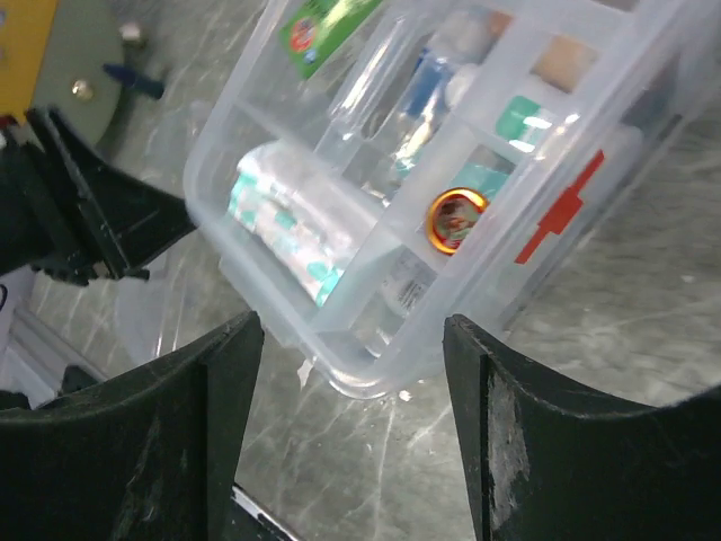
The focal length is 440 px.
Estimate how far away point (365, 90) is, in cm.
18.1
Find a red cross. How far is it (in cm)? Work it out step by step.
Position in the image: (560, 214)
Opposite edges: (522, 264), (604, 158)
Size in the image = sqrt((604 - 522)^2 + (264 - 158)^2) = 134 px
Actual size: about 5.8 cm
Distance from the camera = focal length * actual size / size in the image = 440 * 5.8 / 134 = 19.0 cm
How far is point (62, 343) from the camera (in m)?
0.550
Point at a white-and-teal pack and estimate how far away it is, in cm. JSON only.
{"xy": [295, 216], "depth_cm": 18.9}
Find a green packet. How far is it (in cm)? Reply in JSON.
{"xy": [327, 20], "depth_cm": 19.4}
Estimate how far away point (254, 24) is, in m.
0.407
